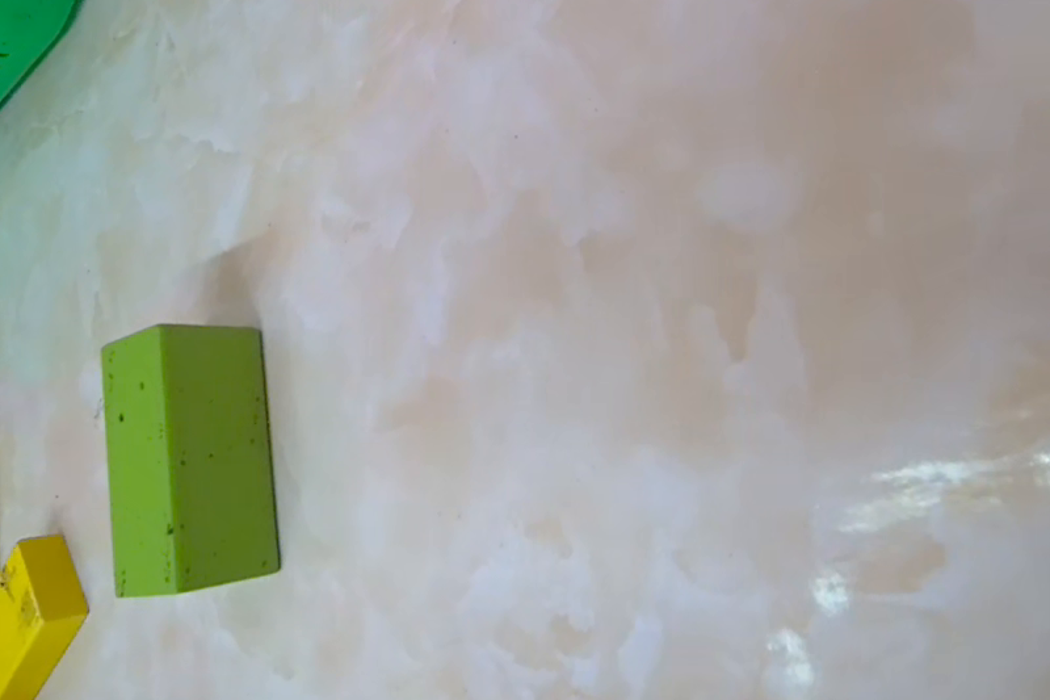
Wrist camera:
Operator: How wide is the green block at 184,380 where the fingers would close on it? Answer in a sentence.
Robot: The real width of the green block at 184,380 is roughly 40 mm.
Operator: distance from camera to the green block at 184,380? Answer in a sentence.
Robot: The distance from the camera to the green block at 184,380 is 219 mm.
